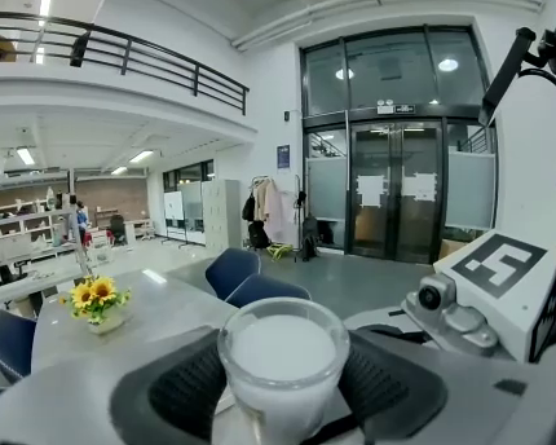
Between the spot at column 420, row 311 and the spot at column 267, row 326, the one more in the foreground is the spot at column 267, row 326.
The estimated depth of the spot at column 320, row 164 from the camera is 152.9 inches.
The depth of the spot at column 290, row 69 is 144.8 inches.
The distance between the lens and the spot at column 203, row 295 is 30.7 inches.
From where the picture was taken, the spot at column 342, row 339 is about 2.8 inches away.
